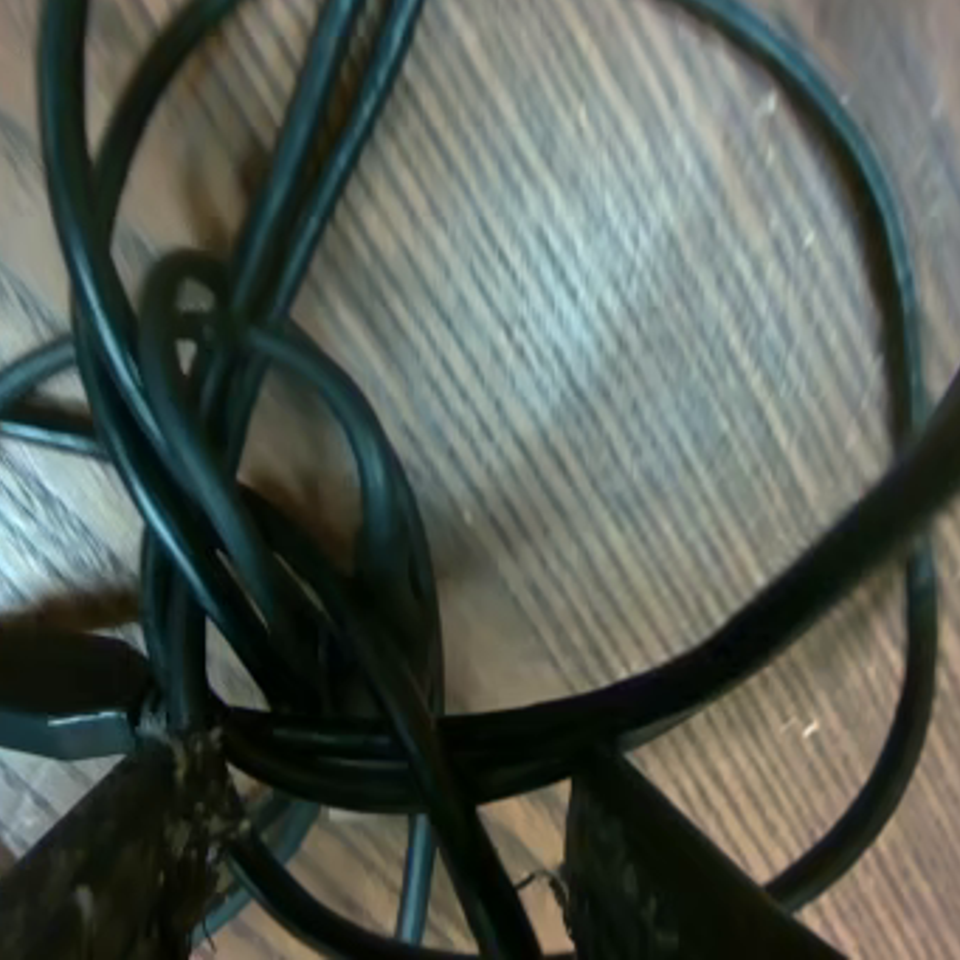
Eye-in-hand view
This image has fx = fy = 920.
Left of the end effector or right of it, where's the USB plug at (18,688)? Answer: left
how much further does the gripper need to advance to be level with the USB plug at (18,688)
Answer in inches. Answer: 1.1 inches
